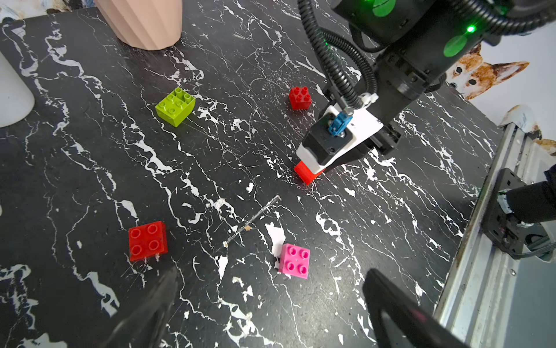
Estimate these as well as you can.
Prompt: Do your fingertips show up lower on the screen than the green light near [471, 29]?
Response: Yep

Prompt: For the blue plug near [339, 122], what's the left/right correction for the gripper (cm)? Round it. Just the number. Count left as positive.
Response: -7

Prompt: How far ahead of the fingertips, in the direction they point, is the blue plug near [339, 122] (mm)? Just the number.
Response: 134

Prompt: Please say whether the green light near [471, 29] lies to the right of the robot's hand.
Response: Yep

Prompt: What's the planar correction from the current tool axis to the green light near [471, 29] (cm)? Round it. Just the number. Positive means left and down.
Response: -15, -11

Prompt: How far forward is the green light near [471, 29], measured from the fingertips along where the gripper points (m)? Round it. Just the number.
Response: 0.11

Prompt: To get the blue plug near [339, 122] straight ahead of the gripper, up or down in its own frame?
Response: up

